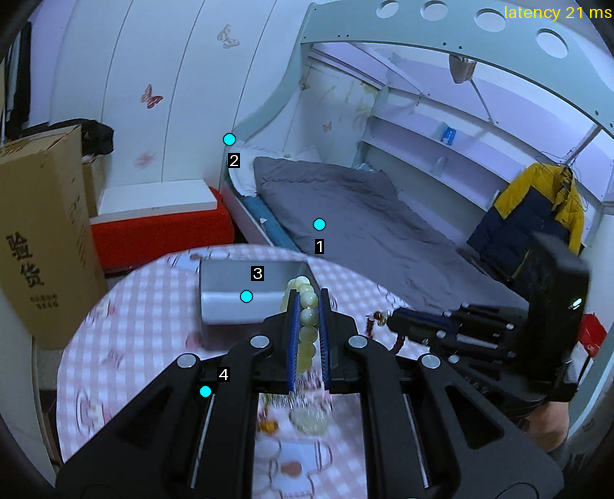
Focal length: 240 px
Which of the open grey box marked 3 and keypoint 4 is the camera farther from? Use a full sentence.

Depth comparison of the open grey box marked 3 and keypoint 4: the farther is the open grey box marked 3.

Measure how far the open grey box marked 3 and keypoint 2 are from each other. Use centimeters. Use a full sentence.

Measured point to point, the open grey box marked 3 and keypoint 2 are 120.1 cm apart.

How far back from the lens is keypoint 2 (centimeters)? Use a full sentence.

The z-distance from the camera to keypoint 2 is 125.5 cm.

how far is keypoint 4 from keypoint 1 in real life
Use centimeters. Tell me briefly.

Straight-line distance, keypoint 1 to keypoint 4: 94.2 cm.

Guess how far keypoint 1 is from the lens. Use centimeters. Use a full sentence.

Judging by eye, keypoint 1 is 99.4 cm from the camera.

